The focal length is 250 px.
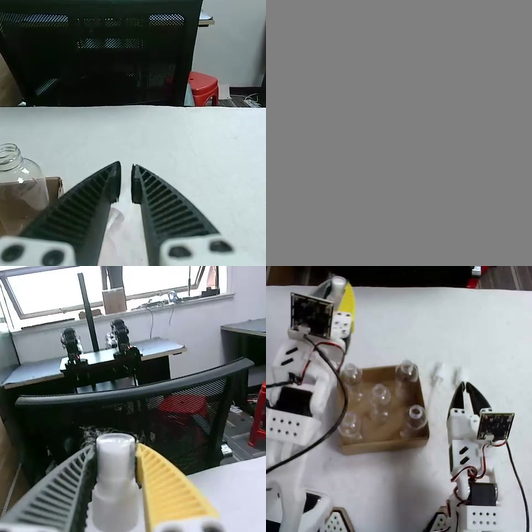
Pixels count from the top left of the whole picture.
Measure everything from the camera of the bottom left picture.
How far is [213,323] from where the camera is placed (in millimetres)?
2249

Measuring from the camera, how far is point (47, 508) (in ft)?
0.275

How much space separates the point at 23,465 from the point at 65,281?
4.681 ft

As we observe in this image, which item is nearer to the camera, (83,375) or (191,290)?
(83,375)

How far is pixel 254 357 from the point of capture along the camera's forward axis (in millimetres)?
2234

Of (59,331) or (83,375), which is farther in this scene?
(59,331)

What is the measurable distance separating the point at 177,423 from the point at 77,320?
1.650 m

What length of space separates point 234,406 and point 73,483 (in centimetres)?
250.7

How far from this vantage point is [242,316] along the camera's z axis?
7.498 ft

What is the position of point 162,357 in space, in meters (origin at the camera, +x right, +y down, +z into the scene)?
(0.219, -0.306, 1.863)

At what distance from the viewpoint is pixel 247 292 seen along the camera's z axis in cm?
223.0

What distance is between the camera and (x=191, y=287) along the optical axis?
87.47 inches

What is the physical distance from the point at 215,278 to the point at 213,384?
204.9 cm

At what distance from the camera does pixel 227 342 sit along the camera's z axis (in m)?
2.336

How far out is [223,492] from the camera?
448mm

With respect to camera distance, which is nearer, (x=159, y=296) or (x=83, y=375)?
(x=83, y=375)

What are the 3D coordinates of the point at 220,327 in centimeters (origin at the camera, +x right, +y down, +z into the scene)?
(78.1, -63.9, 226.9)
